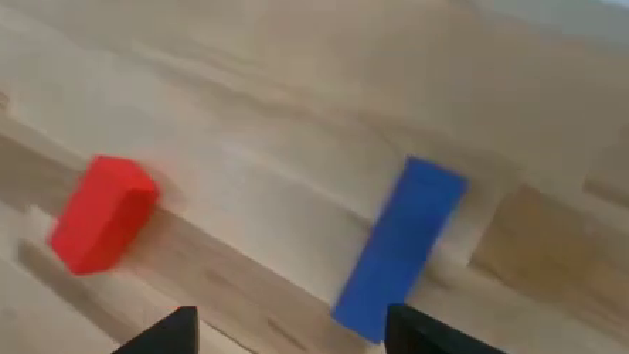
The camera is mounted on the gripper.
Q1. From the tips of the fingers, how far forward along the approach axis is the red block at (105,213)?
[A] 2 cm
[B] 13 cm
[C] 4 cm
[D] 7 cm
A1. B

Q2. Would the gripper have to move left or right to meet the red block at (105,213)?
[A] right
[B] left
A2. B

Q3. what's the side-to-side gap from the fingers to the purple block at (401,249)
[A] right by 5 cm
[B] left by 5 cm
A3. A

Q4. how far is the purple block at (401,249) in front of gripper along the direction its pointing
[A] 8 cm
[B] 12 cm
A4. A

